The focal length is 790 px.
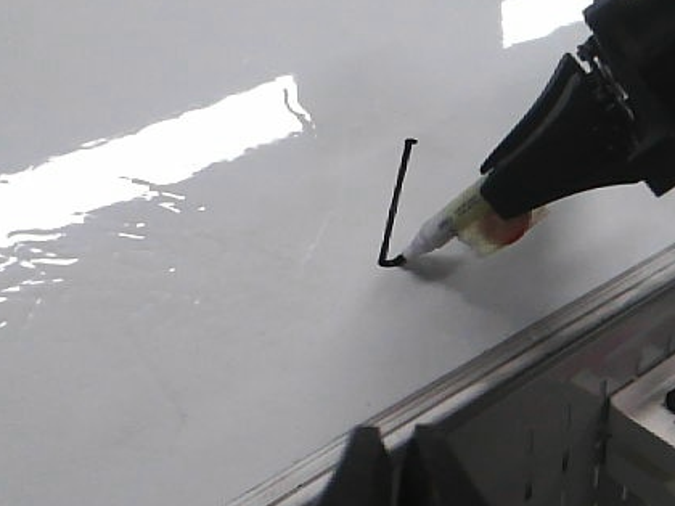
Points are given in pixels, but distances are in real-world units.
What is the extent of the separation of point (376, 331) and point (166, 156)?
0.447 ft

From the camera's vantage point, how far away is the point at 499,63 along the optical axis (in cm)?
50.1

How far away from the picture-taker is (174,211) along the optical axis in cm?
39.2

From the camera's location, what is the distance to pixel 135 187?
0.391 metres

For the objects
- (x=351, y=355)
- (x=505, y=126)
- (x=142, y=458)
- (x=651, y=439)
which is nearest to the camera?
(x=142, y=458)

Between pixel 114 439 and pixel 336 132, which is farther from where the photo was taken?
pixel 336 132

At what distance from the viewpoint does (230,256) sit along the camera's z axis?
39.1 centimetres

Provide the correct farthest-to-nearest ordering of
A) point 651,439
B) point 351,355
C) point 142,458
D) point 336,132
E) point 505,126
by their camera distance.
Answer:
point 651,439 → point 505,126 → point 336,132 → point 351,355 → point 142,458

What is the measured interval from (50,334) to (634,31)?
281 millimetres

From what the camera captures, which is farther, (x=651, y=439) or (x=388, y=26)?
(x=651, y=439)

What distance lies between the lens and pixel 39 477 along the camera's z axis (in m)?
0.330

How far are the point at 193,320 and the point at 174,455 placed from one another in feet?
0.202

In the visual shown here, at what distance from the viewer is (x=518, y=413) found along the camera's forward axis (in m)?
0.517

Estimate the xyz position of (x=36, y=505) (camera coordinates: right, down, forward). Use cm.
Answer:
(-11.9, 10.0, 32.5)

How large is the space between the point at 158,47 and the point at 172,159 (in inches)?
2.59

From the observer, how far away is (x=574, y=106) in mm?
345

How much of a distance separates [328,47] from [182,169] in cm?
12.1

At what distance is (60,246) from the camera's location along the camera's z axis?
0.369 m

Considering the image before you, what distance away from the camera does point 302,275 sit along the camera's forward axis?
1.309 feet

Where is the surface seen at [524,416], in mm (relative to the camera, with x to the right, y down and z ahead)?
(125, 110, 523)

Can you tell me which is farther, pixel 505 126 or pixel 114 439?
pixel 505 126

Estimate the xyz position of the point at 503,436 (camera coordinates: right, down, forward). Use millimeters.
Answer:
(110, 121, 516)

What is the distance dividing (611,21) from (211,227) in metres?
0.208
